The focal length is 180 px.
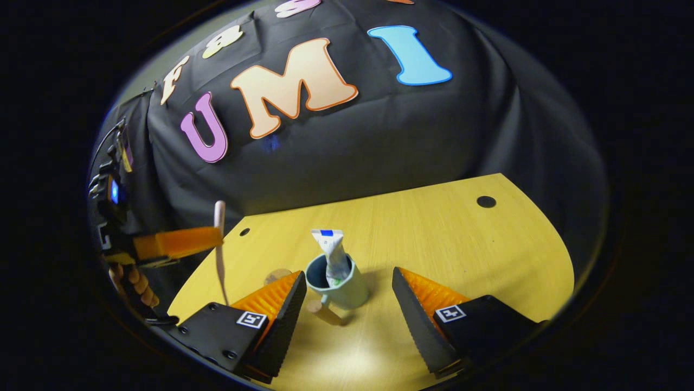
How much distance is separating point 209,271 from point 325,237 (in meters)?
0.557

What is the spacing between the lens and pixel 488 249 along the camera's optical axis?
0.224 m

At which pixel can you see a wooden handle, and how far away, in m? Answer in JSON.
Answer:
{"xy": [325, 314], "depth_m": 0.172}

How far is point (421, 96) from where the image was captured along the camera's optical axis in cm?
35.4

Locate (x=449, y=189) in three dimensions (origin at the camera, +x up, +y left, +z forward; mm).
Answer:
(32, -289, 431)

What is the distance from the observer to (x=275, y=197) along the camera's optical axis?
2.093ft

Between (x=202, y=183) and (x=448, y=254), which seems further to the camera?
(x=202, y=183)

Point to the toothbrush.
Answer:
(219, 261)

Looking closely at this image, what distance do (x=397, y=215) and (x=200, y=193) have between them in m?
0.810

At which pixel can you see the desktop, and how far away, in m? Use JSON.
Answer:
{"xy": [488, 254], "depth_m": 0.215}

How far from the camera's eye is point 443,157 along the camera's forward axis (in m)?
0.442

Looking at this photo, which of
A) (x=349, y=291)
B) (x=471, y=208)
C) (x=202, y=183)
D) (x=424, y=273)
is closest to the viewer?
(x=349, y=291)

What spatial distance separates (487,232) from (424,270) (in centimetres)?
15.9

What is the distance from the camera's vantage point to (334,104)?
0.409 metres

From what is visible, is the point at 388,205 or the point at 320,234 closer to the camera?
the point at 320,234

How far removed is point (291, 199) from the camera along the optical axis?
629 mm

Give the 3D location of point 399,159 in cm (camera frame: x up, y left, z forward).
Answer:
(13.2, -15.1, 47.4)

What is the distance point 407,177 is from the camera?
50.2 cm

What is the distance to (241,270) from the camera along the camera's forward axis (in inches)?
15.82

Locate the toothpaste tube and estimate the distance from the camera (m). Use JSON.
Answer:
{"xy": [332, 251], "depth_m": 0.190}

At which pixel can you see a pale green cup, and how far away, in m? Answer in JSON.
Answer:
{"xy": [347, 291], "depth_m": 0.189}

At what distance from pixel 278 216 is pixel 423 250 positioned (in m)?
0.552
